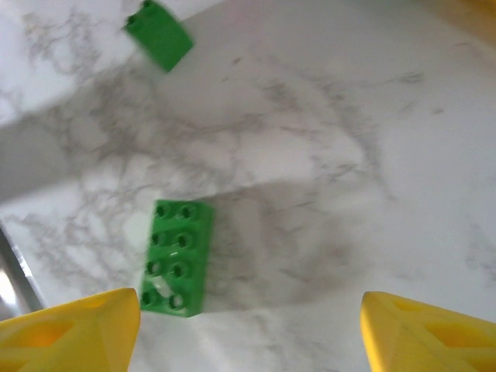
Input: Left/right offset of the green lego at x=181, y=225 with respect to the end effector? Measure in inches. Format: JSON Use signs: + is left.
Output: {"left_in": 1.5}
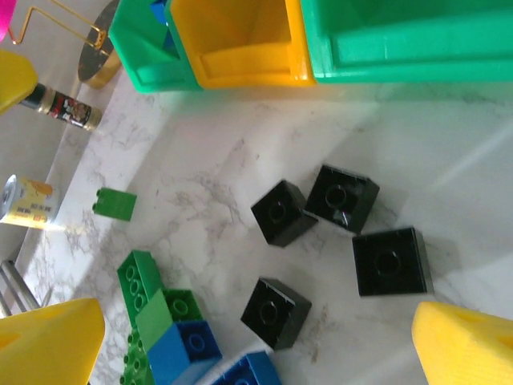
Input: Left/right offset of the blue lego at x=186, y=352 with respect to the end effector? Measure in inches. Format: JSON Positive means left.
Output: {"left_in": 1.9}
